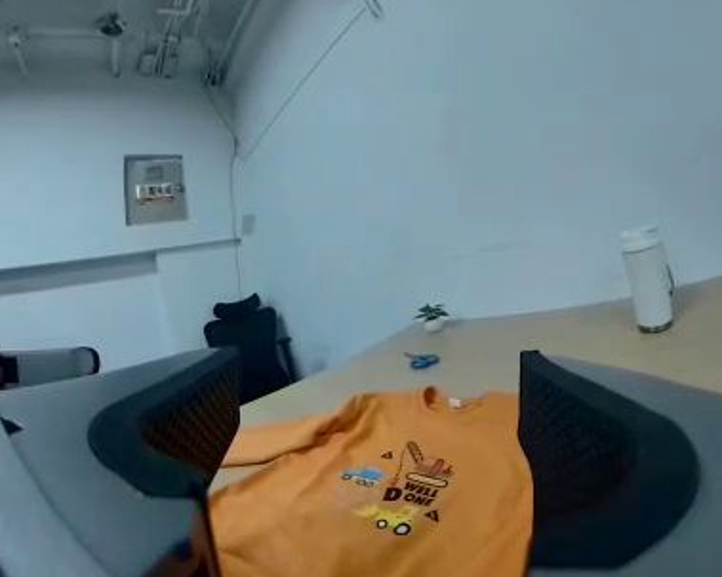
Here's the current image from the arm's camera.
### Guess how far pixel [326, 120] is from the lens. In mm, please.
1251 mm

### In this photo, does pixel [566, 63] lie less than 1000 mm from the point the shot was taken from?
yes

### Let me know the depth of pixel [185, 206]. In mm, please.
1930 mm

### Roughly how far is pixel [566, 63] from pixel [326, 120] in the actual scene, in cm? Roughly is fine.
108 cm

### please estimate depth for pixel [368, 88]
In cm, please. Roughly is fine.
101 cm

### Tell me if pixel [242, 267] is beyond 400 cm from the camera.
no

